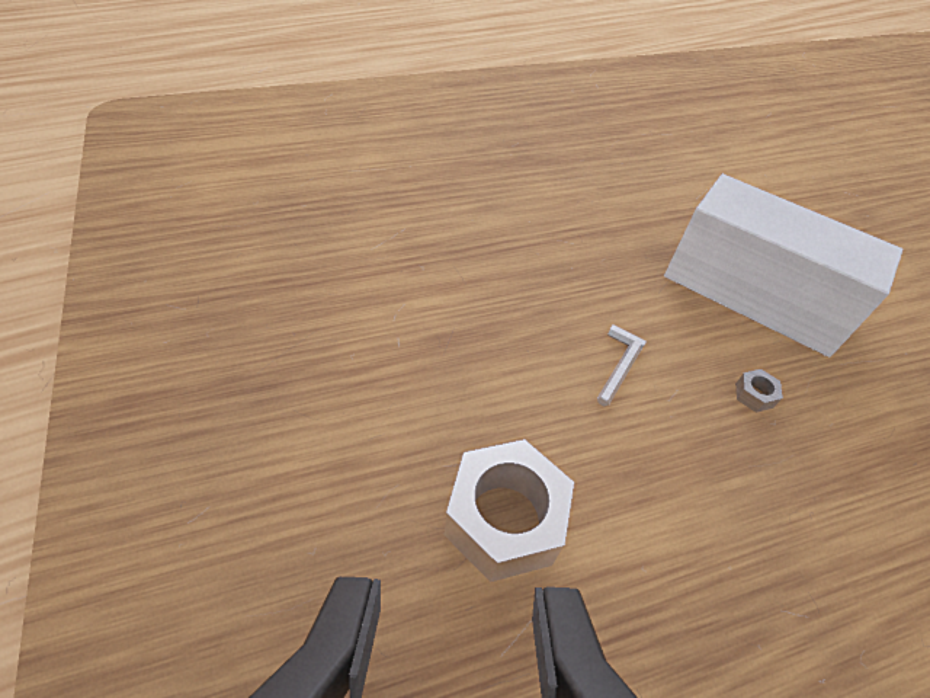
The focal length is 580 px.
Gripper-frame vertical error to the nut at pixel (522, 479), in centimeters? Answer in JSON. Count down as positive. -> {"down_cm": -1.1}
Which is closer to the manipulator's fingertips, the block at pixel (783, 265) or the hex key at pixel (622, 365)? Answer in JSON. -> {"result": "hex key"}
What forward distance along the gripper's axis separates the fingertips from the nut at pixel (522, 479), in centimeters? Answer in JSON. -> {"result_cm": 3.8}
